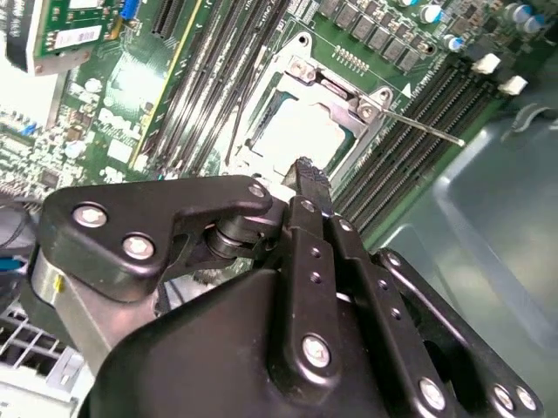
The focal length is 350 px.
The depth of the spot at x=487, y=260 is 6.6 in.
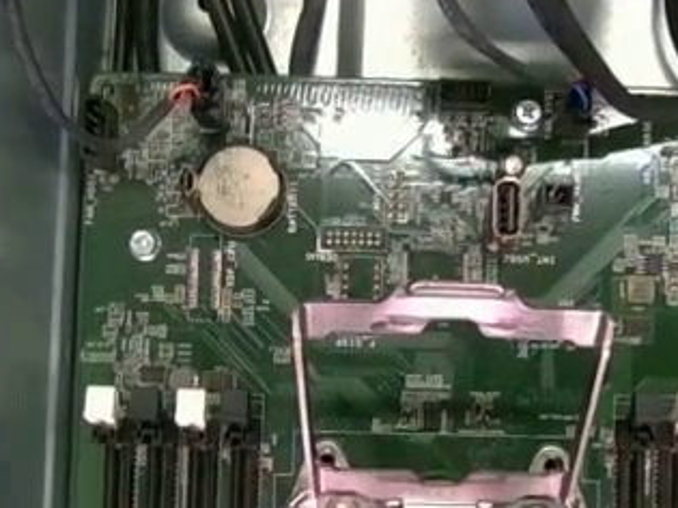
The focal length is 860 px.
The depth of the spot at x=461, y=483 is 7.7 in.
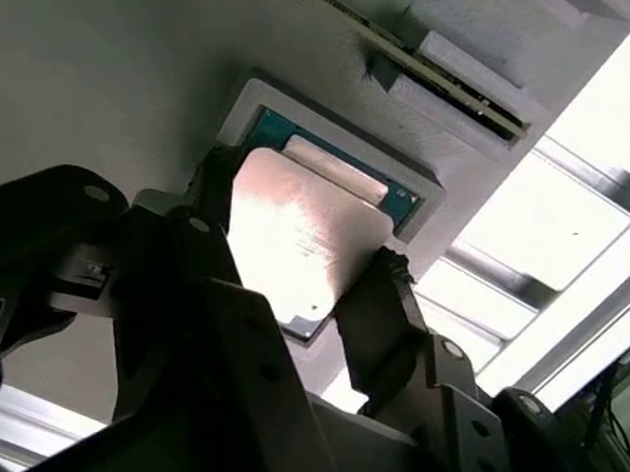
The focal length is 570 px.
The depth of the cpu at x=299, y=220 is 5.6 in.
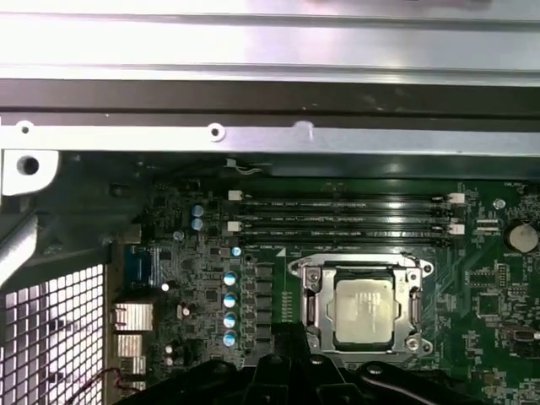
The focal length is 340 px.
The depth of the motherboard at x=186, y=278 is 9.2 in.
